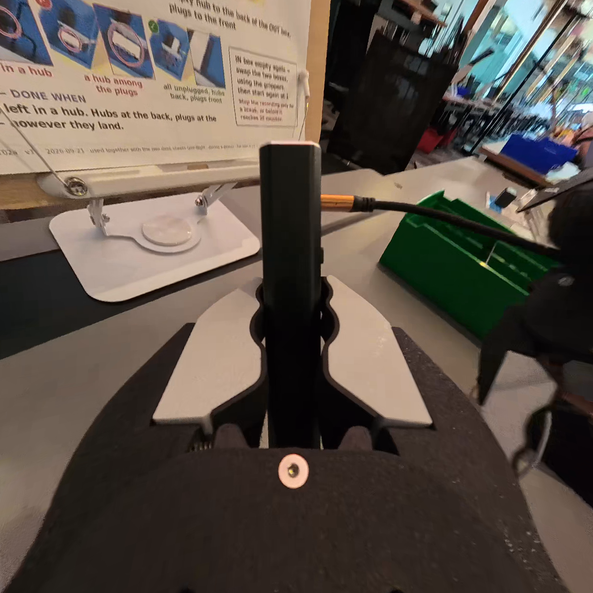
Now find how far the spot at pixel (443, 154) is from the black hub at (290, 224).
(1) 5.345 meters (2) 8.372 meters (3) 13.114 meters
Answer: (1)
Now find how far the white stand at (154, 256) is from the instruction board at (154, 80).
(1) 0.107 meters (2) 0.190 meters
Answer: (2)
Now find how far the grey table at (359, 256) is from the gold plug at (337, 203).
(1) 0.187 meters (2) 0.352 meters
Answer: (2)
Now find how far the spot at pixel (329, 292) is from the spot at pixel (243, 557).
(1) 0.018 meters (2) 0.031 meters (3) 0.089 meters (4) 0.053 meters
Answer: (3)
